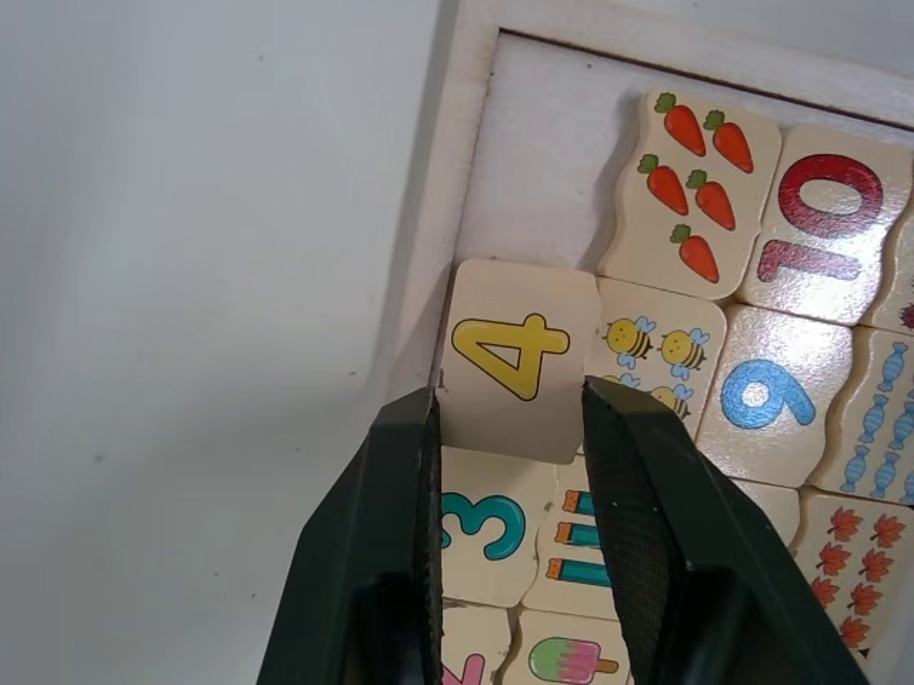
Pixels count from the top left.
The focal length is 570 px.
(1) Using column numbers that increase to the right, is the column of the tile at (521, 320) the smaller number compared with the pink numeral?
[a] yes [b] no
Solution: a
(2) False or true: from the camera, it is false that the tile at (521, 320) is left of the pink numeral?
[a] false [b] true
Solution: a
